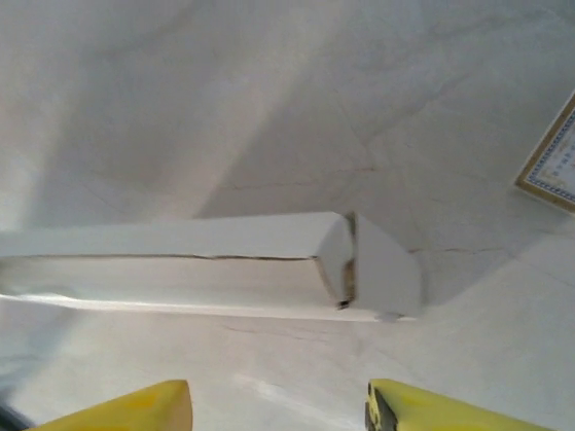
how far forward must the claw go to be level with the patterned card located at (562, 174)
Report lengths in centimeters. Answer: 11.1 centimeters.
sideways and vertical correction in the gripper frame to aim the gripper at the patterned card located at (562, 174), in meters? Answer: Right 0.130 meters, up 0.022 meters.
